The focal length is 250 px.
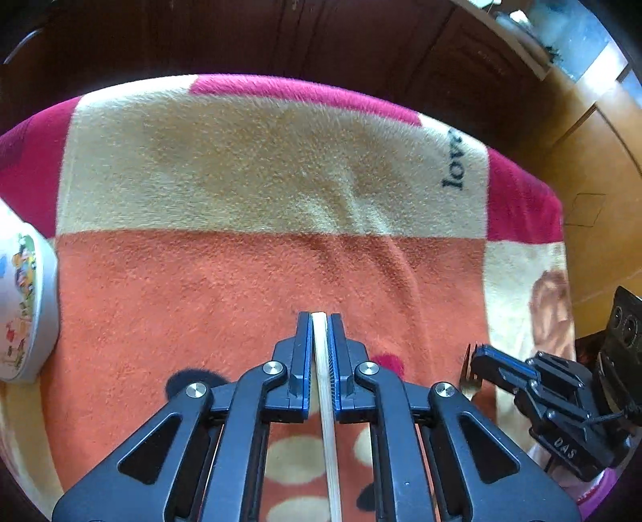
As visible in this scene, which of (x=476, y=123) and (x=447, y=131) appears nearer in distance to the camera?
(x=447, y=131)

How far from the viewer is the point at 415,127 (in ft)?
0.494

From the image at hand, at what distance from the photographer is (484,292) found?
7.10 inches

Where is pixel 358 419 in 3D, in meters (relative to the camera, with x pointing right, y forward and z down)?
(0.014, 0.069, 0.052)

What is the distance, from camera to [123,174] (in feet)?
0.352

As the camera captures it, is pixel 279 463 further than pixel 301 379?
Yes

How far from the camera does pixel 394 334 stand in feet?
0.471

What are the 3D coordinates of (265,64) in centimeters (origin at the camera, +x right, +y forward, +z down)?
(-16.6, 58.5, -62.8)

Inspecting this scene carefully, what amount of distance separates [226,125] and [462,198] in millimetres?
179

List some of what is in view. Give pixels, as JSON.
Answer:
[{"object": "white printed container", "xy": [24, 313]}]

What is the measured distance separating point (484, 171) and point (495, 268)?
3.55 inches

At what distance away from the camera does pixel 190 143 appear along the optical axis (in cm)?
11.7

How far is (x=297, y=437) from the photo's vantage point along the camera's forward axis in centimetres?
10.6

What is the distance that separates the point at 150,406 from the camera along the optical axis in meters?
0.090

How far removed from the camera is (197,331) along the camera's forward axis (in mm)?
114

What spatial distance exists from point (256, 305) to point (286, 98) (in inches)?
4.80

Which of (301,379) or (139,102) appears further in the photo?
(139,102)

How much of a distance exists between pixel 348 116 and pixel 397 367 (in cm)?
15.9
